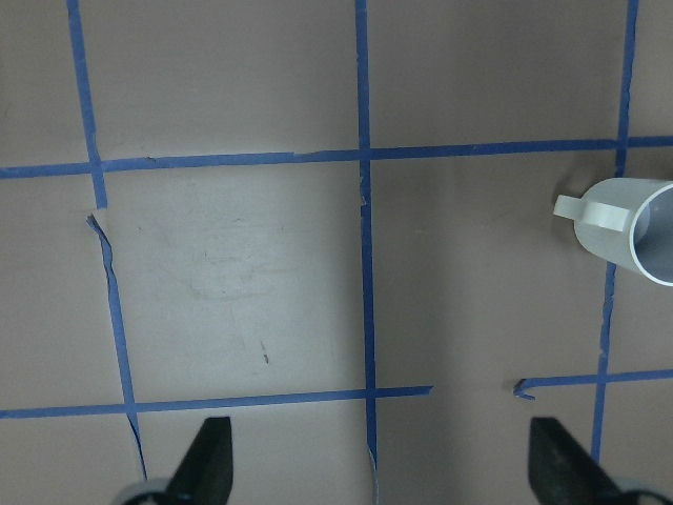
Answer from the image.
3D distance between the surface at x=587, y=461 and the surface at x=460, y=64:
15.2 inches
closest to lens, the surface at x=303, y=92 or the surface at x=432, y=419:
the surface at x=303, y=92
camera range to the surface at x=321, y=43:
16.7 inches
nearer the camera, the surface at x=587, y=461 or the surface at x=554, y=178:
the surface at x=587, y=461
nearer the camera, the surface at x=460, y=64 or the surface at x=292, y=452:
the surface at x=460, y=64
3D distance between the surface at x=432, y=419 and the surface at x=303, y=92:
13.8 inches
straight-line distance the surface at x=292, y=452 to the surface at x=554, y=178:
14.9 inches
